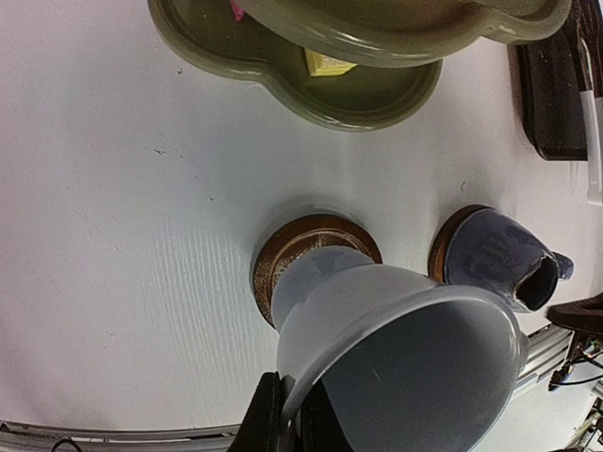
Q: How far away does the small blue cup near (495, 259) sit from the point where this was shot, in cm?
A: 23 cm
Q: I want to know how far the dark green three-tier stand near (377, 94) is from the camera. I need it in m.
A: 0.24 m
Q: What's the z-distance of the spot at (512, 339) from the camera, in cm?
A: 8 cm
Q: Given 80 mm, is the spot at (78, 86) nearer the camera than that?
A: no
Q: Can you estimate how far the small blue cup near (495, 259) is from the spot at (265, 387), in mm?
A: 228 mm
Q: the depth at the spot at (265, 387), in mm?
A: 81 mm
